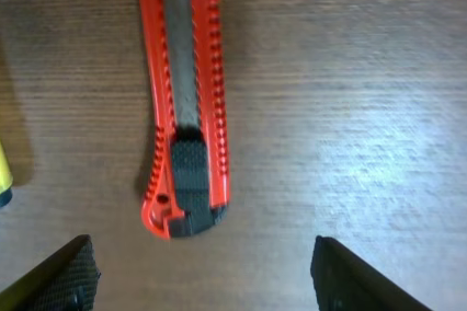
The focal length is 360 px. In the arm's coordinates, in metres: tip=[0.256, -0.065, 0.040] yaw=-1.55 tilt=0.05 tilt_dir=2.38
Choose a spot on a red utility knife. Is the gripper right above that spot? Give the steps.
Red utility knife: pixel (185, 81)
Spot straight below the gripper: (210, 166)
Offset right in the picture ≈ -0.009 m
Offset up in the picture ≈ 0.031 m
Picture right, in the arm's axes = (cos(yaw), sin(yaw)) = (cos(-1.55), sin(-1.55)) = (0.021, -1.000)
Picture up, in the arm's axes = (-sin(yaw), cos(yaw)) = (1.000, 0.021)
Move = offset right · picture right + offset up · picture up = -0.009 · (0.021, -1.000) + 0.031 · (1.000, 0.021) = (0.031, 0.010) m
Target = tip + move = (0.256, -0.065) + (0.031, 0.010) = (0.287, -0.055) m
Length of the move = √(0.031² + 0.010²) = 0.033 m
Lined up (within 0.02 m)? 0.033 ≥ 0.02, so no
